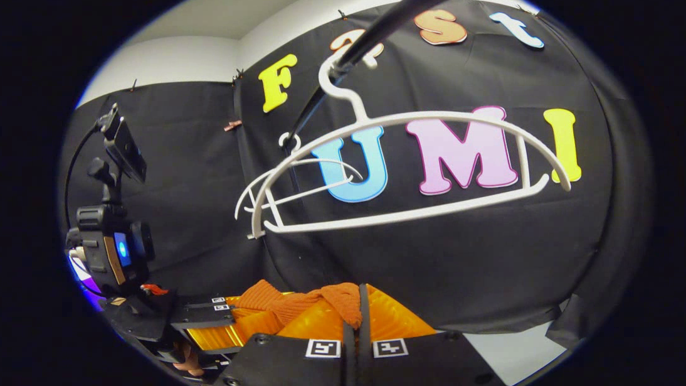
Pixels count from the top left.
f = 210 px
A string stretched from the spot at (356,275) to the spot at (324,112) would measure 0.864m.
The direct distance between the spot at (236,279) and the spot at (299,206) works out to 0.595m.
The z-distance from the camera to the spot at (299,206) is 0.936m.
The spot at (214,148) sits 0.928m from the camera.
